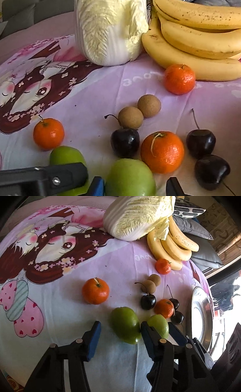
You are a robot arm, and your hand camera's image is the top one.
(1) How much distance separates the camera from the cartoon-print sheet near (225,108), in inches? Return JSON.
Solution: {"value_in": 6.7}
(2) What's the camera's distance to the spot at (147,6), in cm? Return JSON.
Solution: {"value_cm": 22.7}
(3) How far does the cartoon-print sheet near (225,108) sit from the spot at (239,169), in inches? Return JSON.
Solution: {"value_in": 3.1}
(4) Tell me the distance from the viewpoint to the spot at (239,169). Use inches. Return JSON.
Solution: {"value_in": 4.4}
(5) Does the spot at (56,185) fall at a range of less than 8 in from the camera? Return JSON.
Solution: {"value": true}
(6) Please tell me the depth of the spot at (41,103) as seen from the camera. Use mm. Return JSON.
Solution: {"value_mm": 242}
